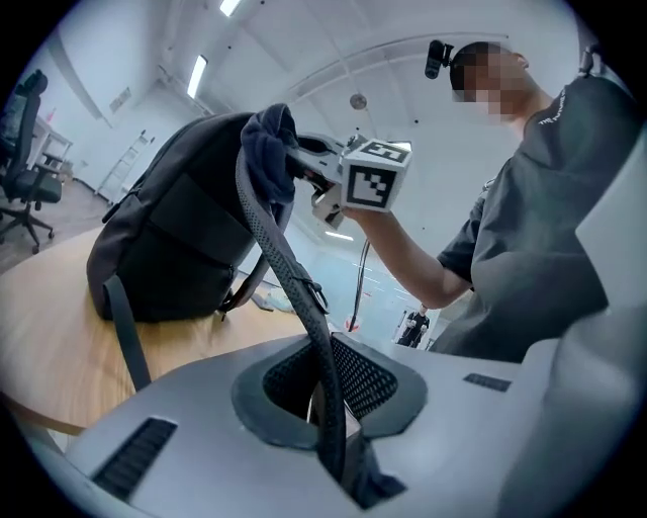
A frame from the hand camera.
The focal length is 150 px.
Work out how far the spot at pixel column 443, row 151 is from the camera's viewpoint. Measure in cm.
about 188.5 centimetres
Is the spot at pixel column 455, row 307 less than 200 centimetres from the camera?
no
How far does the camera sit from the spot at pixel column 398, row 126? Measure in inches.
about 75.2 inches
